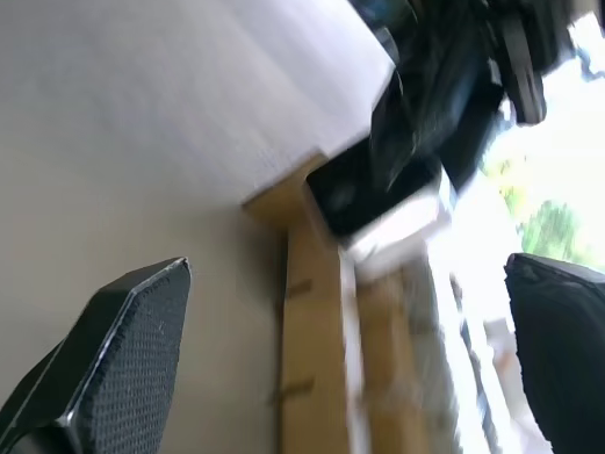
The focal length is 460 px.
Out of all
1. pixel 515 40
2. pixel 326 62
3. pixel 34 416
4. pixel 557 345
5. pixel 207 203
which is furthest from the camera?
pixel 326 62

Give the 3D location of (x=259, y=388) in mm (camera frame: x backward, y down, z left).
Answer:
(-178, 63, 17)

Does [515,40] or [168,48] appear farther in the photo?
[168,48]

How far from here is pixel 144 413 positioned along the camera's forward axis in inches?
2.88

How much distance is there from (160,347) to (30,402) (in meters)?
0.026

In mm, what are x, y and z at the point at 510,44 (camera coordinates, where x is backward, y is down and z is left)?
(-148, -59, -67)

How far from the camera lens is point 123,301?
7.1 cm

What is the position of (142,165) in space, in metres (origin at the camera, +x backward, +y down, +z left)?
(-0.186, -0.025, 0.065)

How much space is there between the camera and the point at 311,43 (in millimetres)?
410

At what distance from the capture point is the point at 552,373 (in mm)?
78

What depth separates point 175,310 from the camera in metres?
0.092

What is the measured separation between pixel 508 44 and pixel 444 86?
0.029 meters

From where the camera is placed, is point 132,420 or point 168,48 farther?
point 168,48

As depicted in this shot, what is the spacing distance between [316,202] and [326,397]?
72 mm

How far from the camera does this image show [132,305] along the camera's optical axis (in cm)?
7.1

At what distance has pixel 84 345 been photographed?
6.3cm

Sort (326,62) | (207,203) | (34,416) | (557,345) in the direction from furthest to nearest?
1. (326,62)
2. (207,203)
3. (557,345)
4. (34,416)

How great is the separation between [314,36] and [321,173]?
29.6 centimetres

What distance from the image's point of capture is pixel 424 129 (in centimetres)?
13.7

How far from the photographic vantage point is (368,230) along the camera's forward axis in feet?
0.519

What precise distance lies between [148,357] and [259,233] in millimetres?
149

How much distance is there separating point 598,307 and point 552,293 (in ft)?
0.034

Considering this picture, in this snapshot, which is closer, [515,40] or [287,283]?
[515,40]
